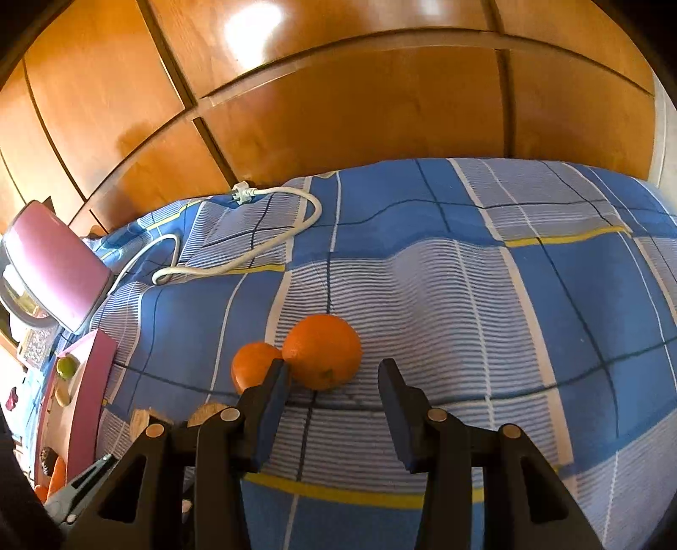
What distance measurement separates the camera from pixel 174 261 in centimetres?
28.8

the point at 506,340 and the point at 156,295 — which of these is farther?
the point at 156,295

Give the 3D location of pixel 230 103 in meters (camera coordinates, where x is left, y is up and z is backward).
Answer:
(0.129, 0.242, -0.244)

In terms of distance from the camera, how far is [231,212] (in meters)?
0.316

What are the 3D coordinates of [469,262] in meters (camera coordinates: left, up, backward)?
(-0.091, 0.021, -0.155)

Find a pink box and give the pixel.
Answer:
(95, 381)

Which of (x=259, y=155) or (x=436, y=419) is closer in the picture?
(x=436, y=419)

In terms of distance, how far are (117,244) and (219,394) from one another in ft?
1.586

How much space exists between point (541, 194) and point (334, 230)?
211 mm

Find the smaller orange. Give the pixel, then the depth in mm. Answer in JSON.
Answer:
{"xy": [254, 366], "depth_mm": 128}

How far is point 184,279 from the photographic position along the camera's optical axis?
229 millimetres

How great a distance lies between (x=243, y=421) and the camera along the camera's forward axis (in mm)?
72

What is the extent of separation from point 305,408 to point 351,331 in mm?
51

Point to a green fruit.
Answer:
(67, 366)

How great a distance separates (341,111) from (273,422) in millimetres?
311

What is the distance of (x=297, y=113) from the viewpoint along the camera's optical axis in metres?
0.255

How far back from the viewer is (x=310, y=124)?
10.46 inches

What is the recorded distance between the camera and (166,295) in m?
0.218

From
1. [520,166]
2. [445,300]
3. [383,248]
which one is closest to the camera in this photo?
[445,300]

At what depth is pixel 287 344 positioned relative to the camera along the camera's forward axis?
12.7 centimetres
